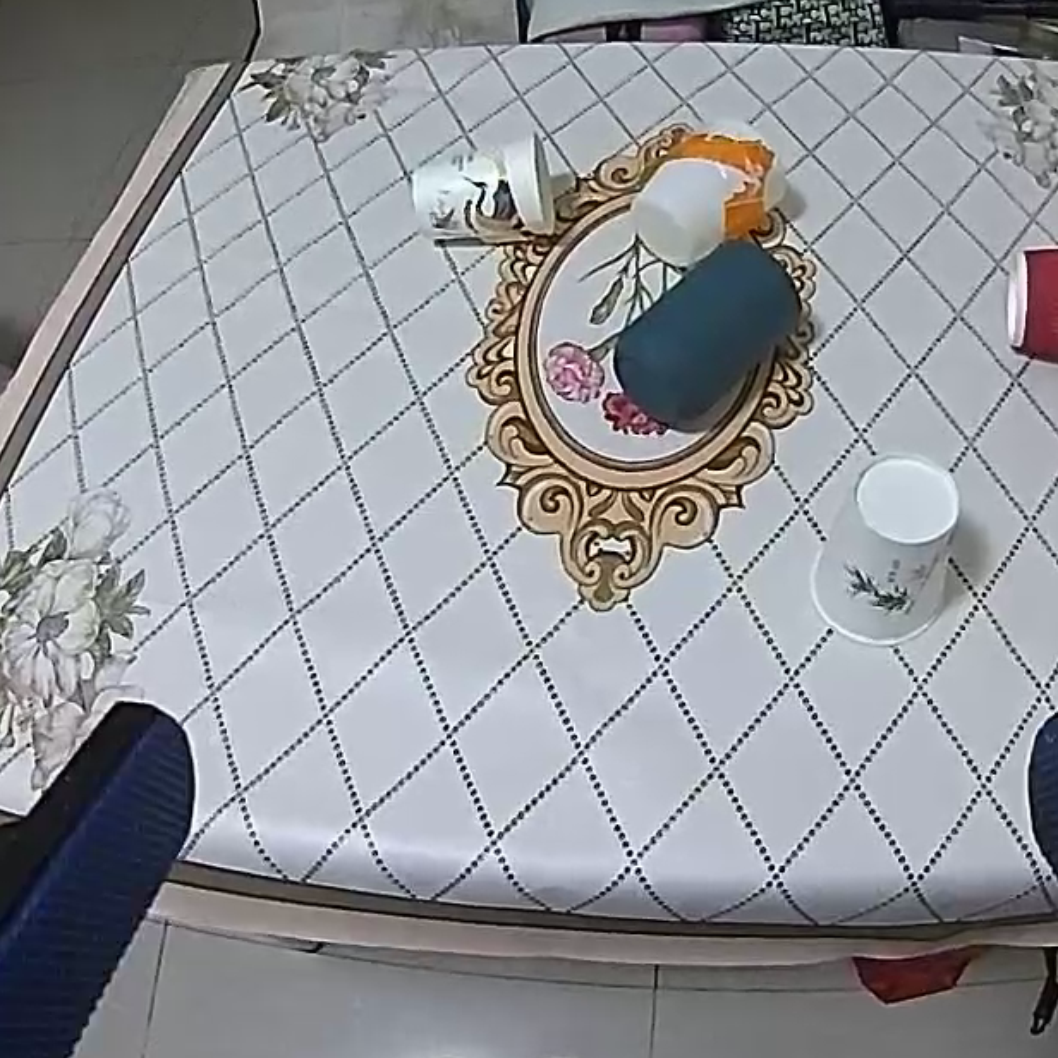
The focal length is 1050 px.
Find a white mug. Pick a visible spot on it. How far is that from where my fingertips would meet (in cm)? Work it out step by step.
Where the fingertips would meet: at (602, 674), depth ≈ 13.1 cm
White mug: at (878, 589), depth ≈ 50.7 cm
Ahead = object depth − fingertip depth = 50.7 − 13.1 = 37.6 cm
Right of the fingertips ≈ 13.8 cm
Down from the fingertips ≈ 6.0 cm
Total distance = √(ahead² + right² + down²) = √(37.6² + 13.8² + 6.0²) = 40.5 cm
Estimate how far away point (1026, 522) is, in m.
0.58
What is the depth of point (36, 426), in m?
0.66
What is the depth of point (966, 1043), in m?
0.98
